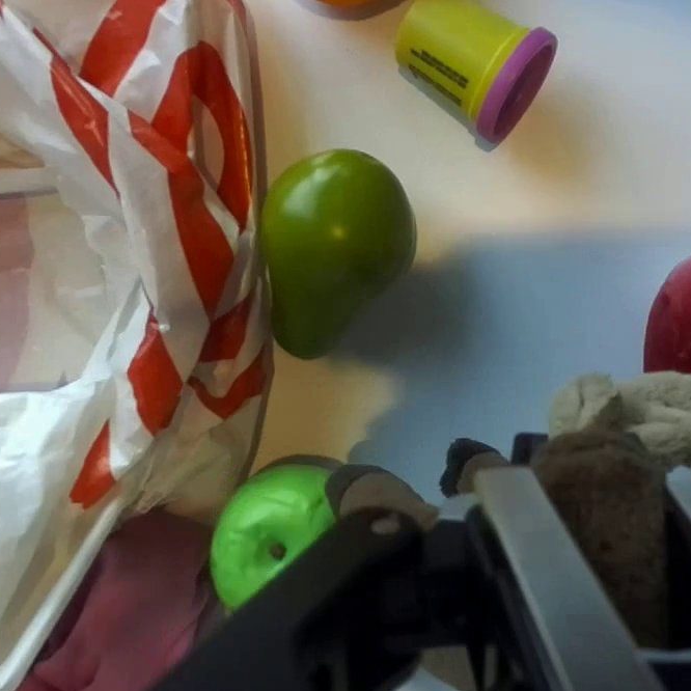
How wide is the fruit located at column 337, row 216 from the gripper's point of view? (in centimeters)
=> 6.4 cm.
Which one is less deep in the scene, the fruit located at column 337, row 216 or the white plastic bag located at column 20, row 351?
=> The fruit.
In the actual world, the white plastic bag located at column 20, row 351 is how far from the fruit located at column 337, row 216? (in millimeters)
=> 192 mm.
